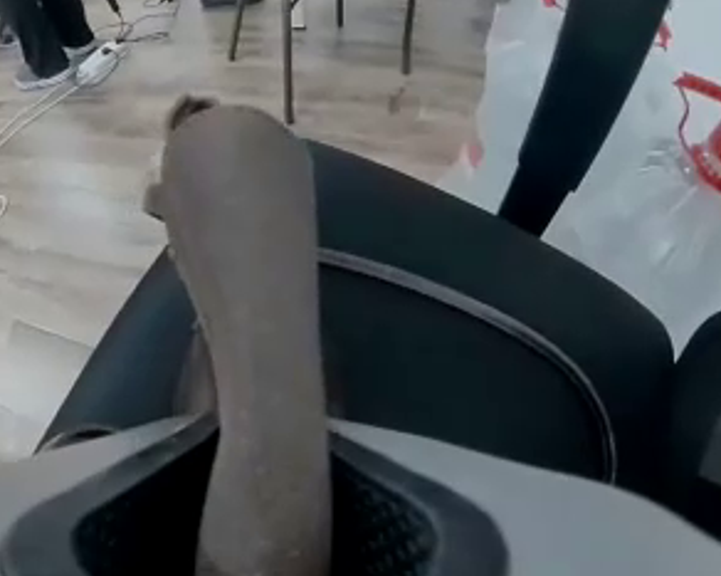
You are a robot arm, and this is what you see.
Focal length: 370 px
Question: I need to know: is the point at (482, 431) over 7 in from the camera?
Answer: yes

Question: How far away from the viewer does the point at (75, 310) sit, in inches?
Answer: The camera is 26.8 in from the point at (75, 310).

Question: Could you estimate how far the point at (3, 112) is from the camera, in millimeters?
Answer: About 904 mm.

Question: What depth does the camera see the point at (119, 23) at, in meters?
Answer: It's about 1.189 m away.

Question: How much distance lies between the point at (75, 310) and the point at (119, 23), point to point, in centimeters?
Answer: I'd say 143.8 cm.

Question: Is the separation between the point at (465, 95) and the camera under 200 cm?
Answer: yes

